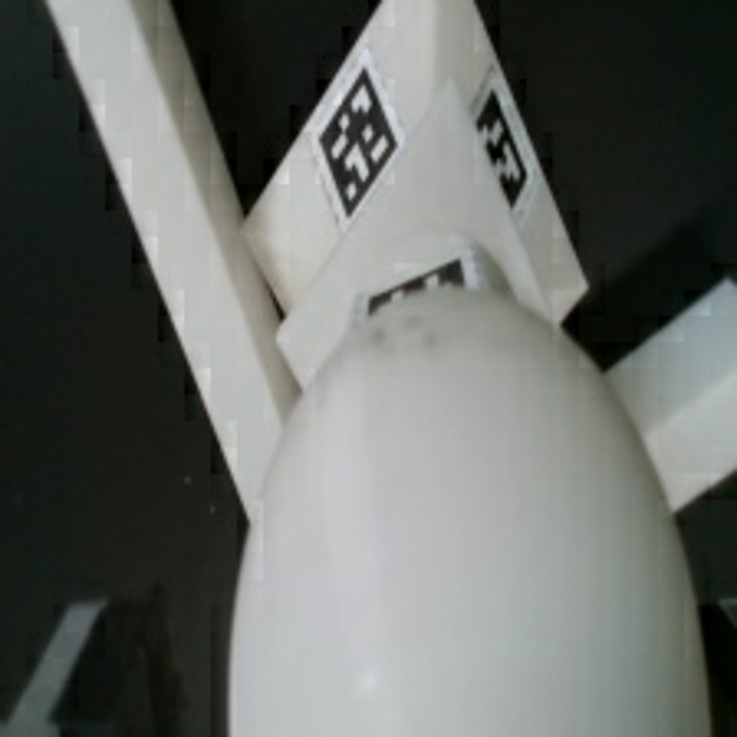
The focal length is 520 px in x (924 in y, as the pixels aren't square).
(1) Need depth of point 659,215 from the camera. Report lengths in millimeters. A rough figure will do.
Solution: 184 millimetres
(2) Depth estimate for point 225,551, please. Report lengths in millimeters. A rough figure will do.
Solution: 214 millimetres
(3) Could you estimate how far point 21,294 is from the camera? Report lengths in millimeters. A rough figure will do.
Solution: 191 millimetres
